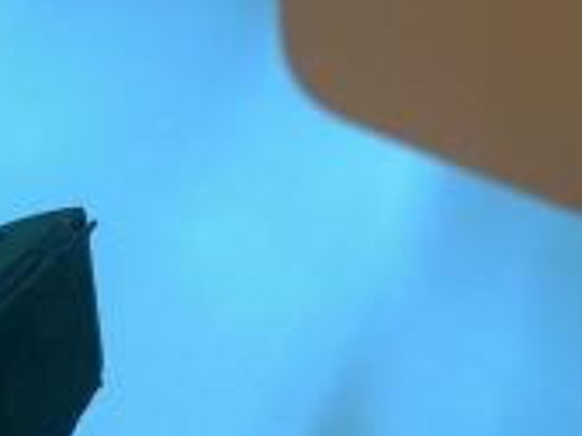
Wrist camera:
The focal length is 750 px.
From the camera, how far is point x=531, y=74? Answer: Roughly 11.7 centimeters.
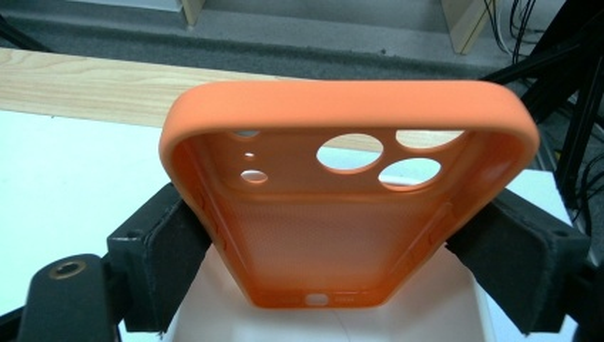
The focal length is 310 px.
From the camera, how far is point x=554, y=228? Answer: Roughly 6.5 centimeters.
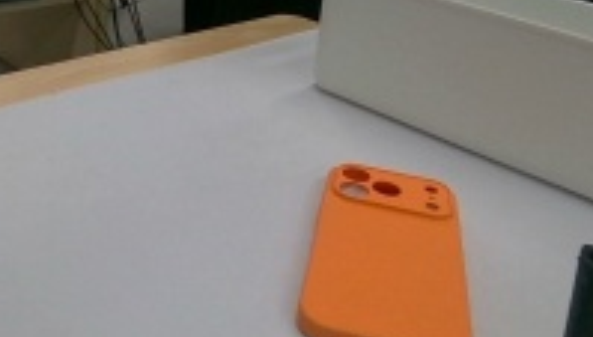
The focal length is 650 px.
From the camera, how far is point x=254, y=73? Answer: Roughly 55.0 centimeters.
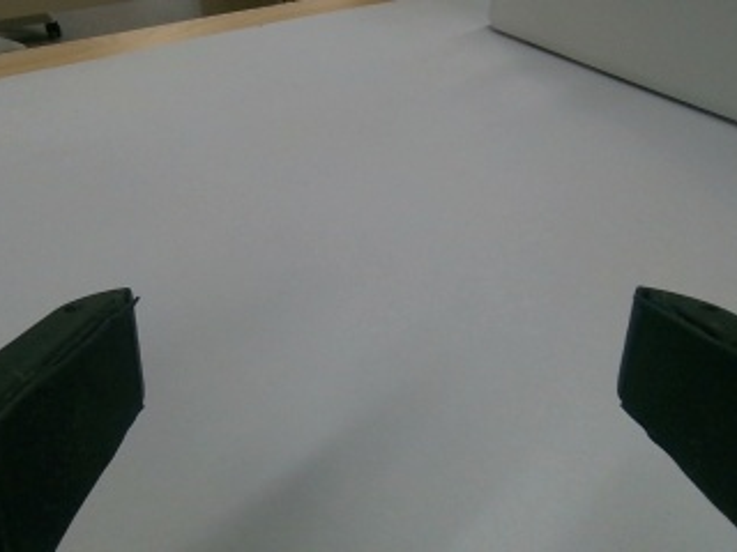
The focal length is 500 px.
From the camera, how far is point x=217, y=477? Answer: Roughly 14.6 centimeters.
